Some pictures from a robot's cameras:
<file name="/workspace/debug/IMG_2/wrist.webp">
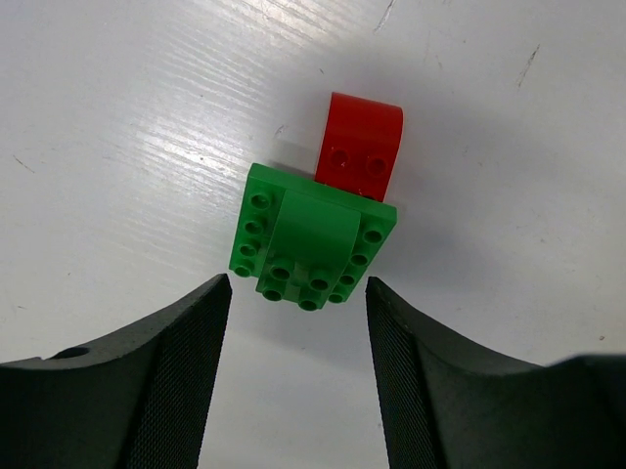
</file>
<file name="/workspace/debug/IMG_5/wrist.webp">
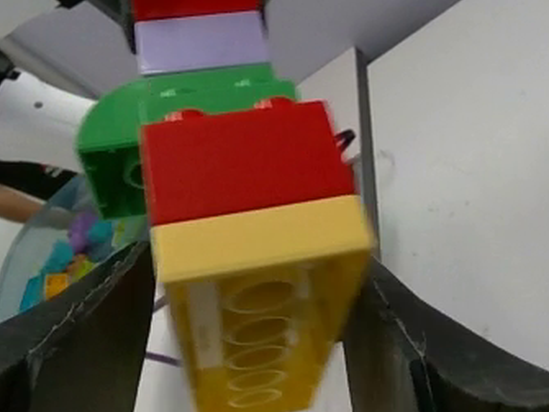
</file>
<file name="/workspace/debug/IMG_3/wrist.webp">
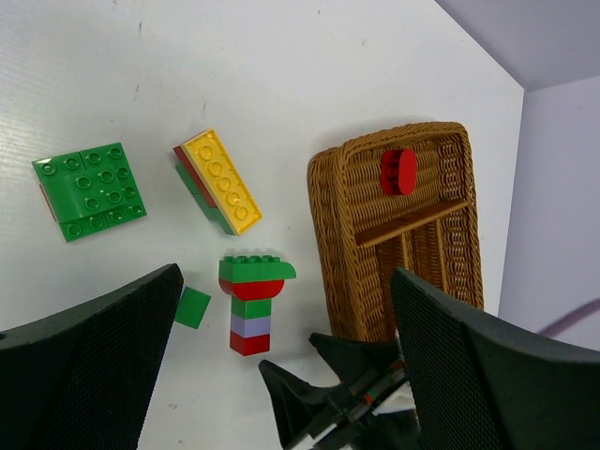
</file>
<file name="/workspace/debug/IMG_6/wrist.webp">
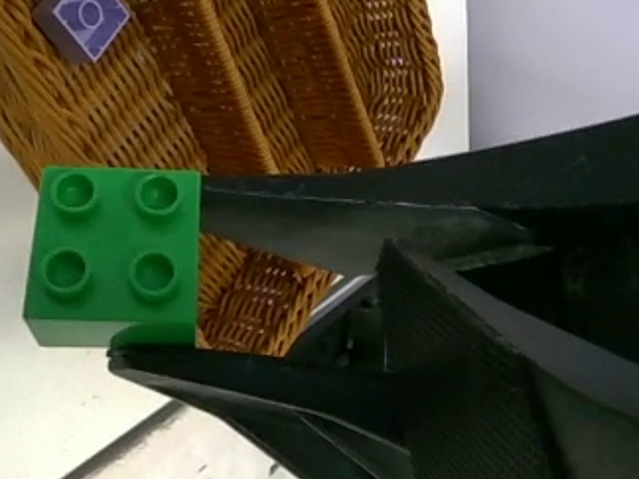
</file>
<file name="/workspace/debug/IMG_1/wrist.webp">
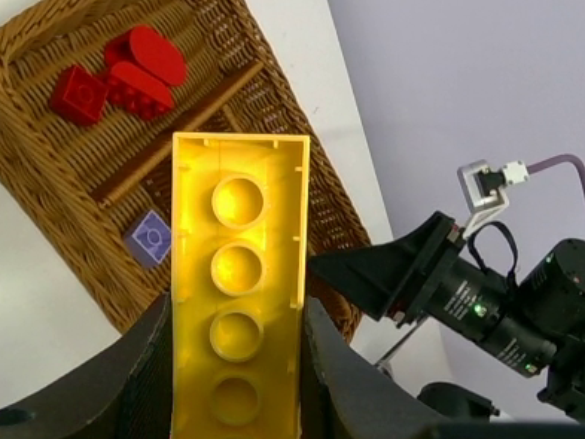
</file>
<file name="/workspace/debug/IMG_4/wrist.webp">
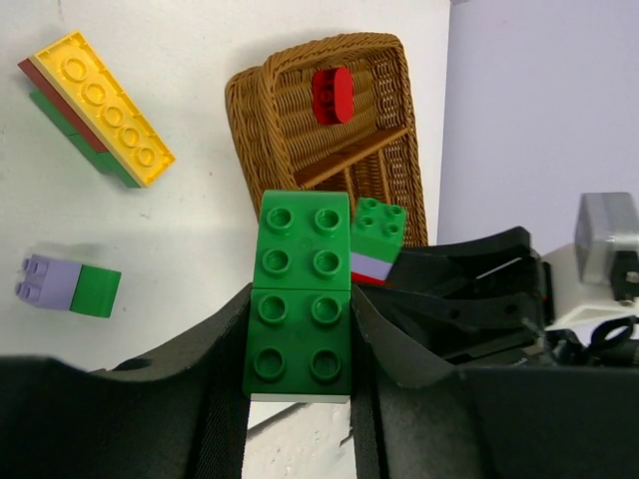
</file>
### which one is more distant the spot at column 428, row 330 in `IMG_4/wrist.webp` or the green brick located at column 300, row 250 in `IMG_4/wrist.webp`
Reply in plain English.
It's the spot at column 428, row 330 in `IMG_4/wrist.webp`.

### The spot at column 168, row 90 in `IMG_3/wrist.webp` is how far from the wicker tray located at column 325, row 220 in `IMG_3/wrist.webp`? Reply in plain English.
approx 220 mm

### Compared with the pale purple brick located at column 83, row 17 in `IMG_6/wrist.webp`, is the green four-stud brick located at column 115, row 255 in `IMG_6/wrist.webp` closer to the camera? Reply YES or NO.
YES.

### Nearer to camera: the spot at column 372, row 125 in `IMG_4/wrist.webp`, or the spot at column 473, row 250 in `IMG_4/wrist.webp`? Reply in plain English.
The closer one is the spot at column 473, row 250 in `IMG_4/wrist.webp`.

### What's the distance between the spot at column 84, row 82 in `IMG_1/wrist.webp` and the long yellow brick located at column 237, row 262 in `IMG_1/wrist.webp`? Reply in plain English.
It's about 341 mm.

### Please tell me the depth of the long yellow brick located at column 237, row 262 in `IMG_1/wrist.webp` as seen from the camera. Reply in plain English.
Roughly 137 mm.

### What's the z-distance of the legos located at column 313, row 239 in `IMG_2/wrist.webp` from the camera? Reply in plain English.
143 mm or so.

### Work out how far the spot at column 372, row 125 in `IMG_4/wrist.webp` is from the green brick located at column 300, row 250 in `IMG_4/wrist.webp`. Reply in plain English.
Just about 488 mm.

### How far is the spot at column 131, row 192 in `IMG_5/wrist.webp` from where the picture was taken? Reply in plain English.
Its depth is about 151 mm.

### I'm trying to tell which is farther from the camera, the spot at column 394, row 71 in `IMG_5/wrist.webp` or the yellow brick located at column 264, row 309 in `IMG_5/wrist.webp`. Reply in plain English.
The spot at column 394, row 71 in `IMG_5/wrist.webp` is more distant.

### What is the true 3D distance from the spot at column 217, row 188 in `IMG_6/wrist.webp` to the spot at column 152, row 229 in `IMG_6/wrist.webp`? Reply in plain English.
Somewhere around 18 mm.

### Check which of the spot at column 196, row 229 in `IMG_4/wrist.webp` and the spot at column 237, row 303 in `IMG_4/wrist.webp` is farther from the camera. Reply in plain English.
The spot at column 196, row 229 in `IMG_4/wrist.webp` is more distant.

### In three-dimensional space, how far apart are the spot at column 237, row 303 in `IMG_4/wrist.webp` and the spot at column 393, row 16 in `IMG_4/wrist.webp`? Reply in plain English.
644 mm or so.

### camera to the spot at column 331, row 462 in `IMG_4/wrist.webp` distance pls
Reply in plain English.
It's roughly 588 mm from the lens.

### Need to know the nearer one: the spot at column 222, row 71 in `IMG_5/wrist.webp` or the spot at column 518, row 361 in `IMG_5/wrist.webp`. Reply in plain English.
The spot at column 518, row 361 in `IMG_5/wrist.webp`, I think.

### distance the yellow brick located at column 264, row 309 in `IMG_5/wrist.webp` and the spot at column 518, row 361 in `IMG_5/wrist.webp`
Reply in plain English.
~41 mm

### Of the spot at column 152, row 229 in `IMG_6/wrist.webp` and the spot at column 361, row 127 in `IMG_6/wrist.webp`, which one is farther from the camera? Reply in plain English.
The spot at column 361, row 127 in `IMG_6/wrist.webp` is more distant.

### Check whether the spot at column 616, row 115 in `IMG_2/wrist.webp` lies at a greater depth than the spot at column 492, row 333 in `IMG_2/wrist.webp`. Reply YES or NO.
NO.

